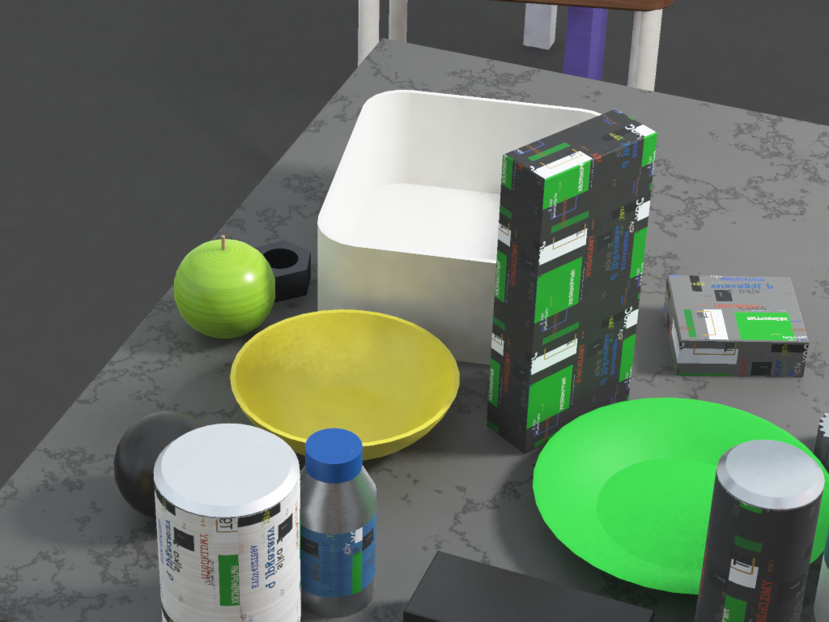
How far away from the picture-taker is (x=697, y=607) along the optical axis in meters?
1.06

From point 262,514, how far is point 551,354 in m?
0.25

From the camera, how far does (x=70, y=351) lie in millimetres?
2786

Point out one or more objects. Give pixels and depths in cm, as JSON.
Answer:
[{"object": "nut", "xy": [288, 269], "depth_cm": 134.6}, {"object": "bottle", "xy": [336, 526], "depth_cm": 107.0}]

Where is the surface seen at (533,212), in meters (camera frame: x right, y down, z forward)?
(0.066, -0.055, 1.135)

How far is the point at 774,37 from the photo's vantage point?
3.60m

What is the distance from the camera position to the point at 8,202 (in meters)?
3.09

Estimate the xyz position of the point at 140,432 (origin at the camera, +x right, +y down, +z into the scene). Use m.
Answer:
(-0.153, 0.068, 1.141)

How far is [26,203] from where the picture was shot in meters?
3.09

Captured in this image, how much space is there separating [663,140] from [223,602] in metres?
0.63

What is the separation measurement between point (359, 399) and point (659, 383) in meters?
0.19

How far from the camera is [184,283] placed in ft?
4.22

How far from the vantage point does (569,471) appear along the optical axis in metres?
1.19

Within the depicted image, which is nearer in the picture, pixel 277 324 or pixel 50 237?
pixel 277 324

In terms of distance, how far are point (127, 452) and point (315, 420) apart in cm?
14.3

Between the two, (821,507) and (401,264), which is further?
(401,264)

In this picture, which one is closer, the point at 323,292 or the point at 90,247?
the point at 323,292

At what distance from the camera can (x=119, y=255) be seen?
2.98m
